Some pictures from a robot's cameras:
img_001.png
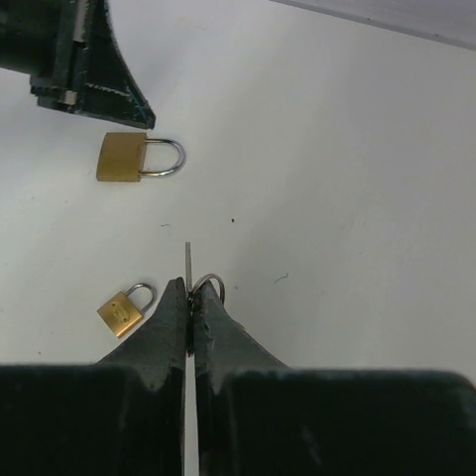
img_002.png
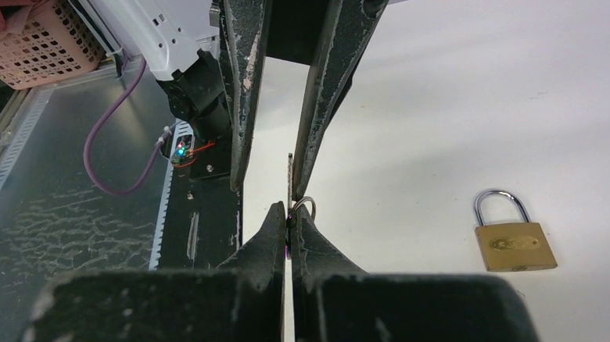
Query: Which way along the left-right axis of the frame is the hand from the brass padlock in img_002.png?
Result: Left.
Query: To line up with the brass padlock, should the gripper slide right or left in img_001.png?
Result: Left.
